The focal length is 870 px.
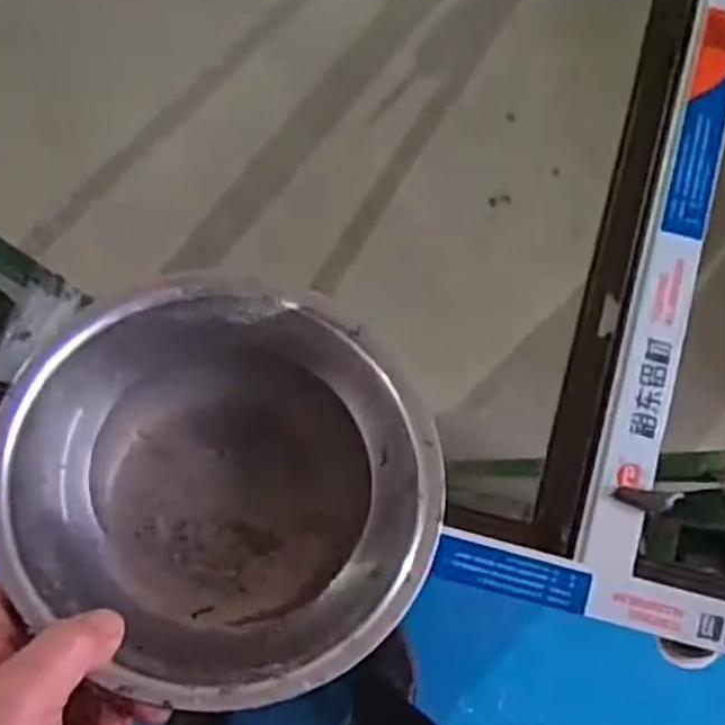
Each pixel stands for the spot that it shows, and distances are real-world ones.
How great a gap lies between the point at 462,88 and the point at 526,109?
4.41 inches

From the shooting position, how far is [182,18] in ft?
6.749

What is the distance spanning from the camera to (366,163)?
147.5 centimetres

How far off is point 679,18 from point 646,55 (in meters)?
0.030

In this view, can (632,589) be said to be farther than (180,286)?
Yes

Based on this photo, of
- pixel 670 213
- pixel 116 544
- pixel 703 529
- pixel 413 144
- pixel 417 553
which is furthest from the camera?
pixel 413 144

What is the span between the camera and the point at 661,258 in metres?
0.545

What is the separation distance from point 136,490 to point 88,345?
0.079m

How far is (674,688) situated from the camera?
1.319 m

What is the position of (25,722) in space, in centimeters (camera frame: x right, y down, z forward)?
(-12.5, 13.3, 30.7)

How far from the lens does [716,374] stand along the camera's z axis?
4.615 feet

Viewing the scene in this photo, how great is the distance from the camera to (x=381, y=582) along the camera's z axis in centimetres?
40.1

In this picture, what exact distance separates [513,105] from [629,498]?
1117mm

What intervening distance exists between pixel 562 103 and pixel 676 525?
91.5 cm

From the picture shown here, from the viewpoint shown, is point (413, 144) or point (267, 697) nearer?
point (267, 697)

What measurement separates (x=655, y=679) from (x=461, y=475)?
1.529 feet

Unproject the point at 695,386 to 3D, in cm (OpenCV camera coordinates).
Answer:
(53.0, 4.3, 141.1)

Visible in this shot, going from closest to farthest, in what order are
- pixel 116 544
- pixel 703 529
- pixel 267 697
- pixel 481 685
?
pixel 267 697 < pixel 116 544 < pixel 703 529 < pixel 481 685

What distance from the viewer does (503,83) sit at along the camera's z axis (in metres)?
1.492

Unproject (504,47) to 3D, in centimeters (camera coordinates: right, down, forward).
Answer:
(23.2, -51.1, 149.0)

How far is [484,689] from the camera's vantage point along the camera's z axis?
128.9cm

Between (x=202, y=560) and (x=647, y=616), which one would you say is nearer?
(x=202, y=560)

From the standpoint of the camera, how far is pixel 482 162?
1.472m
